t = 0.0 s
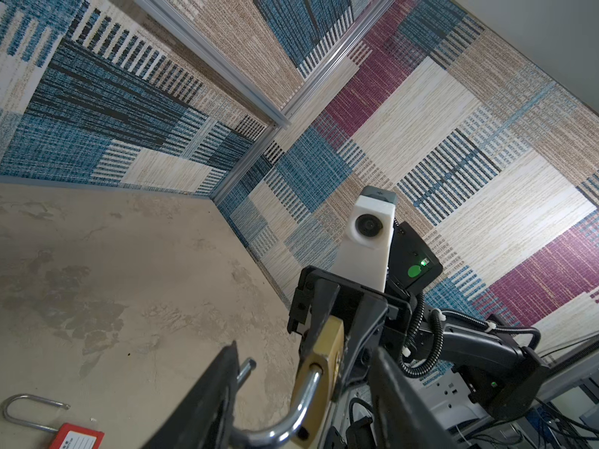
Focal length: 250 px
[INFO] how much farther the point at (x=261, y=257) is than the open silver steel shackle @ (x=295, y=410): 33 inches
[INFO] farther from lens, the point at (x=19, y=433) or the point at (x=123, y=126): The point at (x=123, y=126)
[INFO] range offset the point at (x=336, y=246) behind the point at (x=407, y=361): 20 inches
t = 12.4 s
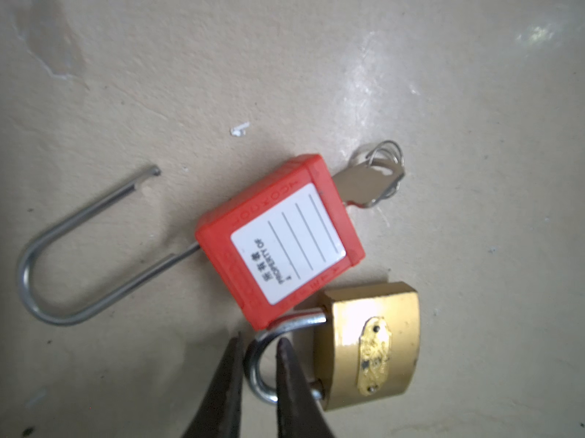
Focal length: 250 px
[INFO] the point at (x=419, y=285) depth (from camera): 5 inches
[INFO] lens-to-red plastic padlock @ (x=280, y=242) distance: 3 inches
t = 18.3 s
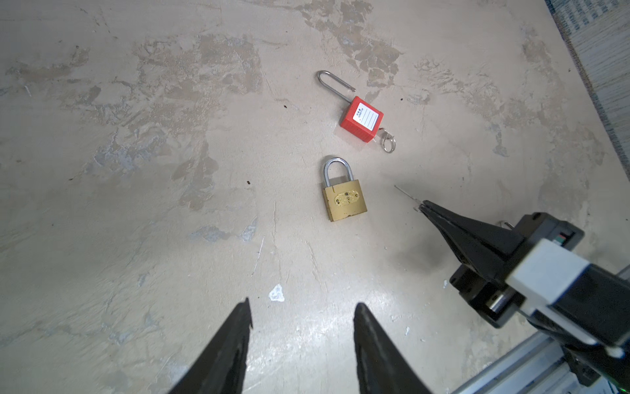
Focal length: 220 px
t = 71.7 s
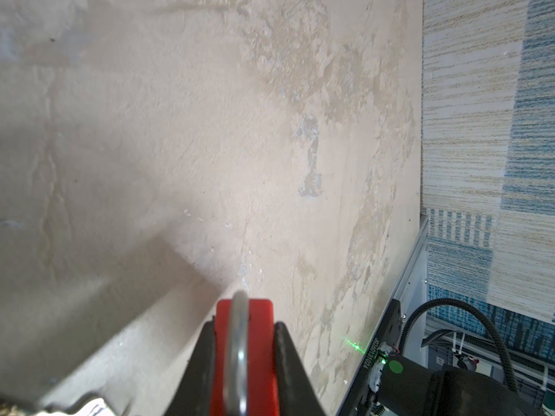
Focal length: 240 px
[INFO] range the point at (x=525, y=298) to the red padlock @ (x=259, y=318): 25 inches
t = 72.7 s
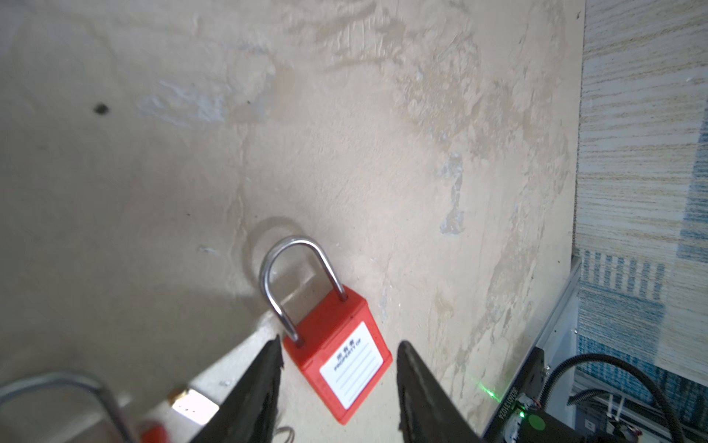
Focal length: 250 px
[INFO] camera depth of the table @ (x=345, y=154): 5 inches
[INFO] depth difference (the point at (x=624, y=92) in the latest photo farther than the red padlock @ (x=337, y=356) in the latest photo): 9 inches
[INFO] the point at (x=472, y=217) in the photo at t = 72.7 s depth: 8 inches
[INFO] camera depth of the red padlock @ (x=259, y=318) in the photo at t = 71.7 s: 3 inches
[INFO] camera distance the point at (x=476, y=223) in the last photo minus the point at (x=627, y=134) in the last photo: -6 inches
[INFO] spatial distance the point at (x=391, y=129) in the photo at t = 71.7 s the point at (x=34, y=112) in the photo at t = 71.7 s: 13 inches
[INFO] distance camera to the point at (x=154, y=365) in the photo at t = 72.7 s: 3 inches
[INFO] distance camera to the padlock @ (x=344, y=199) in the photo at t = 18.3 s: 10 inches
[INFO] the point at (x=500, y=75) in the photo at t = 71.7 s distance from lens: 15 inches
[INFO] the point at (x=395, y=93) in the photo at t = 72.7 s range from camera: 5 inches
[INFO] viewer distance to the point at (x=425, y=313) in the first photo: 13 inches
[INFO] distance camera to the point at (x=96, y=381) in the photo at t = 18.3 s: 8 inches
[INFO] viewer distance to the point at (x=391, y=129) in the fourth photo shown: 12 inches
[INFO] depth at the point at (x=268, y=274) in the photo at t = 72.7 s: 4 inches
